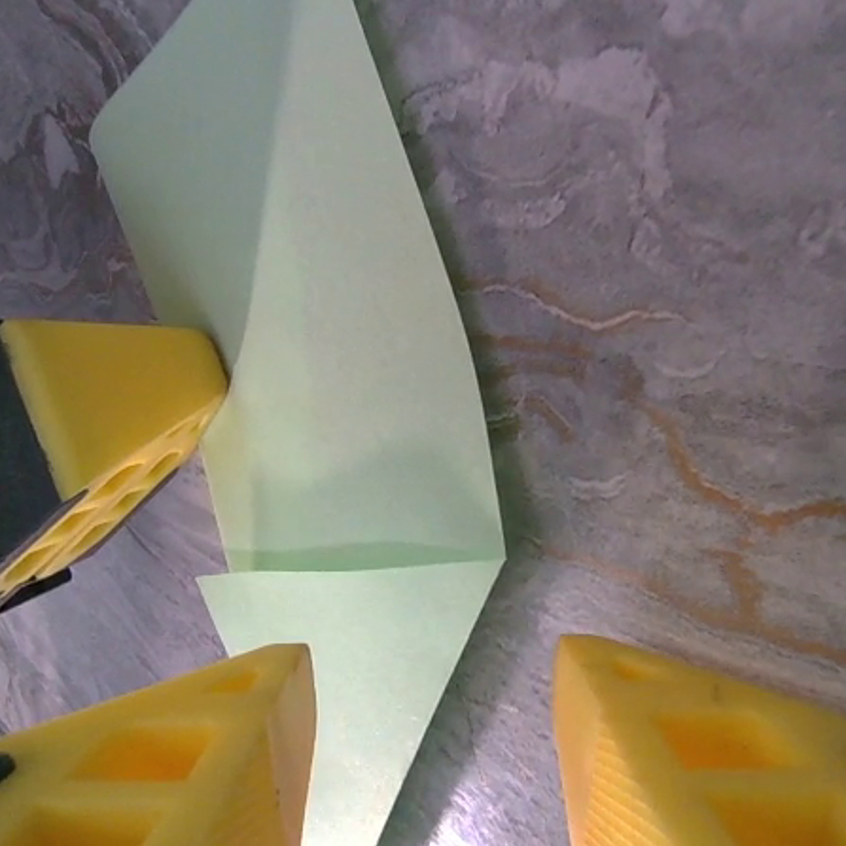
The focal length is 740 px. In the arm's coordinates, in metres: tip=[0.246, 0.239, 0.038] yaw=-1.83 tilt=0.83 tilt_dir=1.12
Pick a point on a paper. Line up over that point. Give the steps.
Paper: pixel (254, 161)
Going straight down, the gripper lands at: (548, 601)
Error right in the image ≈ -0.063 m
Error up in the image ≈ 0.063 m
Image right, in the arm's axes = (cos(yaw), sin(yaw)) = (cos(-1.83), sin(-1.83)) = (-0.256, -0.967)
Image up, in the arm's axes = (-sin(yaw), cos(yaw)) = (0.967, -0.256)
Move = error right × image right + error up × image up = -0.063 × (-0.256, -0.967) + 0.063 × (0.967, -0.256) = (0.077, 0.045) m
Goal = tip + move = (0.246, 0.239) + (0.077, 0.045) = (0.323, 0.284) m
Length of the move = √(0.077² + 0.045²) = 0.089 m
Already lined up (within 0.02 m)? 0.089 ≥ 0.02, so no
